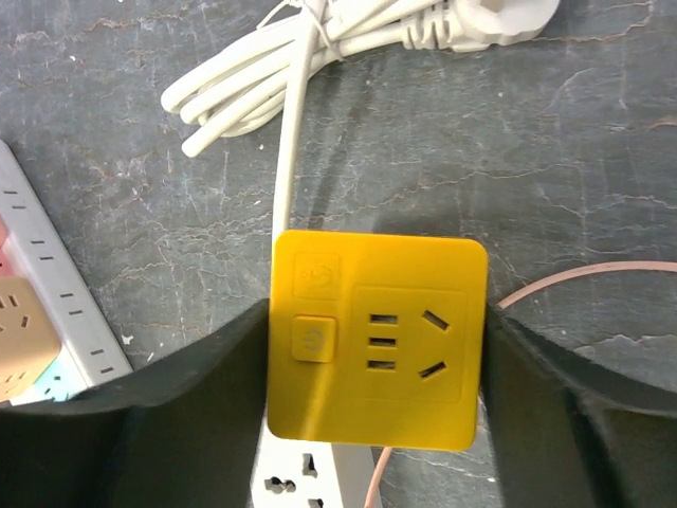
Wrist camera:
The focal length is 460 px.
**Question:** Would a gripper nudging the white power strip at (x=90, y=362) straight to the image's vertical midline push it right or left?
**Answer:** right

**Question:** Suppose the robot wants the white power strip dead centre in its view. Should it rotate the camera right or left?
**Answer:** left

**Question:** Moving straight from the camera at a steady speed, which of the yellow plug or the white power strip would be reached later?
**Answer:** the white power strip

